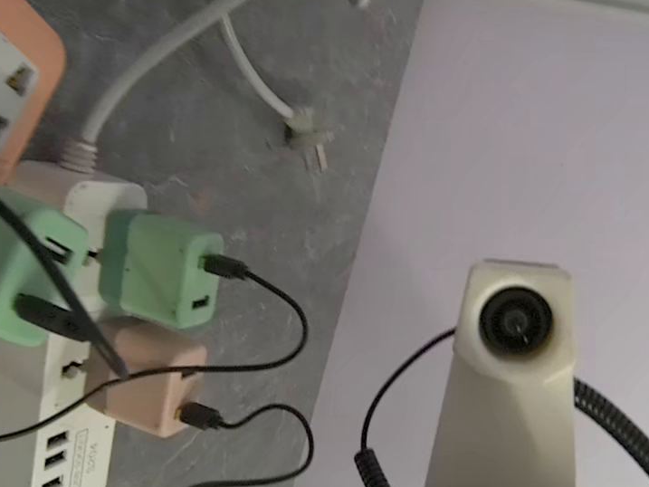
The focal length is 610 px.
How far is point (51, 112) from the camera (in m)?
0.27
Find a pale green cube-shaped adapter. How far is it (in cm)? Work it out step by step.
Pixel: (154, 279)
Opposite edges: (147, 319), (172, 217)
Apparent span = sqrt((172 - 147)^2 + (319 - 217)^2) = 105 px
Actual span: about 4.4 cm
Distance = focal length * actual span / apparent span = 610 * 4.4 / 105 = 25.6 cm
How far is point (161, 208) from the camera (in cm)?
35.5
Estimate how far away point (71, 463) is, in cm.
29.4
